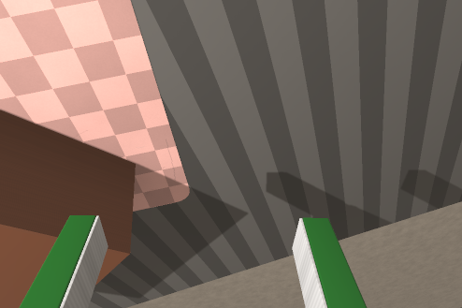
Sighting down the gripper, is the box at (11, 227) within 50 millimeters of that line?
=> No.
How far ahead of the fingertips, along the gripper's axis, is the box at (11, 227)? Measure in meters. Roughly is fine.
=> The remaining forward travel before the fingers are even with the box at (11, 227) is 0.01 meters.
